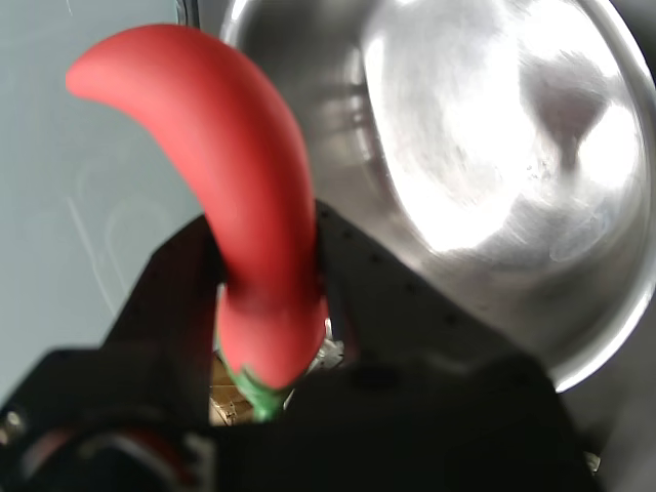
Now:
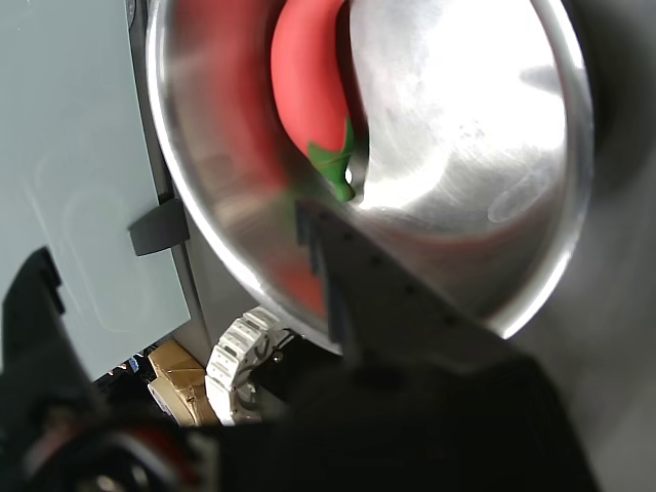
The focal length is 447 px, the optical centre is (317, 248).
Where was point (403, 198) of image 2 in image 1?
[469, 235]
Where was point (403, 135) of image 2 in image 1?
[471, 173]
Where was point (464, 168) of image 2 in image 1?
[530, 208]
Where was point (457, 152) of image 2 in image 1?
[524, 192]
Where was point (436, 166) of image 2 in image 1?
[502, 205]
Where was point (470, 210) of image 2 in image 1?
[533, 249]
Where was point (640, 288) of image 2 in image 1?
out of view
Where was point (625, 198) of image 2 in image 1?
out of view
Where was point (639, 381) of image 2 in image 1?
out of view
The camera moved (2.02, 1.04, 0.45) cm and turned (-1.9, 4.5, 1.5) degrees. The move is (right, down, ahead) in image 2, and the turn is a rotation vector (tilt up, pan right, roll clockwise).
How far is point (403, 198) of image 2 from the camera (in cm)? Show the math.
In image 1: (469, 235)
Lens distortion: too large to triangulate
Estimated depth ≈ 25.8 cm
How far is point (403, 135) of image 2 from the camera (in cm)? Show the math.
In image 1: (471, 173)
Lens distortion: too large to triangulate
Estimated depth ≈ 24.3 cm
